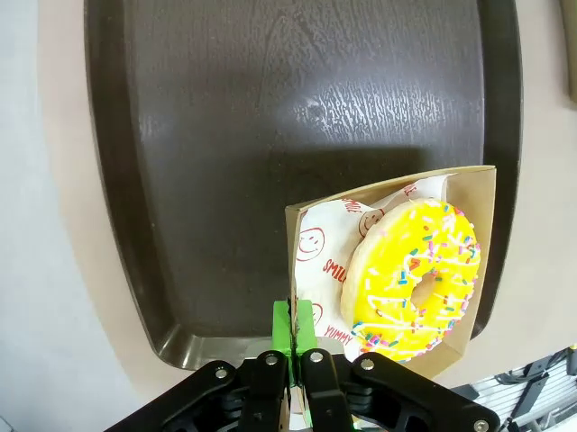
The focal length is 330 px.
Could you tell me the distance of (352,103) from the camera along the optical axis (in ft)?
0.652

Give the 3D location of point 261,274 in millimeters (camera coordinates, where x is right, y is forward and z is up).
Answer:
(-20, 242, -40)

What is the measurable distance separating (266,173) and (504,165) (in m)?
0.171

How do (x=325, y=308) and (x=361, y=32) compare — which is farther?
(x=361, y=32)

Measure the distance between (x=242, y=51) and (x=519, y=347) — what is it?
1.326 feet

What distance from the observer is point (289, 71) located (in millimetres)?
192

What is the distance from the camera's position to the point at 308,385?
0.086m

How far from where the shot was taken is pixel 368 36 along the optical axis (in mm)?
183

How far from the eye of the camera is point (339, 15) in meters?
0.179

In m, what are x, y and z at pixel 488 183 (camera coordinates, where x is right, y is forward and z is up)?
(0.116, 0.165, 0.022)

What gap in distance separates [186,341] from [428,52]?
293 mm

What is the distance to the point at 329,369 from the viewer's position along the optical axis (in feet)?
0.305

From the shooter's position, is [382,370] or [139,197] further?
[139,197]

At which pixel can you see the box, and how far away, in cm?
(483, 193), 16.8 cm

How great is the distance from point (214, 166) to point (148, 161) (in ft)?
0.158

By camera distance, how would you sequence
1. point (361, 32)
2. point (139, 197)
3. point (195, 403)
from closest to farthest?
point (195, 403)
point (361, 32)
point (139, 197)

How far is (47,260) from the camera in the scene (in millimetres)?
243

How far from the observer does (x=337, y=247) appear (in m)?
0.151
